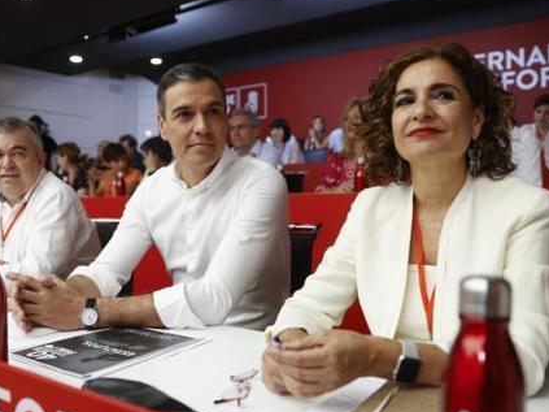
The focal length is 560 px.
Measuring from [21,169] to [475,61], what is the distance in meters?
1.81

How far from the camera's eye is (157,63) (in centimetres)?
994

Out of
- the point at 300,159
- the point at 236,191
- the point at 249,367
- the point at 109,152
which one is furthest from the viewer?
the point at 300,159

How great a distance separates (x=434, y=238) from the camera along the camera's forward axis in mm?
1373

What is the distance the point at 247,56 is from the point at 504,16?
4.03 m

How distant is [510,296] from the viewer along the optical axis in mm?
500

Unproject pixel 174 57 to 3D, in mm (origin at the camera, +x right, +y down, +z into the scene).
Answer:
(-1702, -2519, 9447)

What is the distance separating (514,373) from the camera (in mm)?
493

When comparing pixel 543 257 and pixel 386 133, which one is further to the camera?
pixel 386 133

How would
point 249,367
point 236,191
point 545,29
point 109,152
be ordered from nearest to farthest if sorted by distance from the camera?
point 249,367 < point 236,191 < point 109,152 < point 545,29

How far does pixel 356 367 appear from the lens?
0.93 m

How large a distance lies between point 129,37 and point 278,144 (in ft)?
8.88

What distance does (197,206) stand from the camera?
1911 millimetres

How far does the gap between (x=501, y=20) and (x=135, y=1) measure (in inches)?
181

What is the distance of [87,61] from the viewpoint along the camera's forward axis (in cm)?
958

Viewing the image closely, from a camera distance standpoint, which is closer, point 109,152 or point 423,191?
point 423,191

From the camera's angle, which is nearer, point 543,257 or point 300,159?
point 543,257

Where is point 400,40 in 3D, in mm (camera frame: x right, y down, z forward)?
(1766, -2324, 8037)

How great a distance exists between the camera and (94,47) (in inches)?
342

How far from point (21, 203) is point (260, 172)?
3.73ft

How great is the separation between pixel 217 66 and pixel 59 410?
31.9ft

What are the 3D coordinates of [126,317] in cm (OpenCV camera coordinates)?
(-37, 28, 140)

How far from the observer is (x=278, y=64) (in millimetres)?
9214
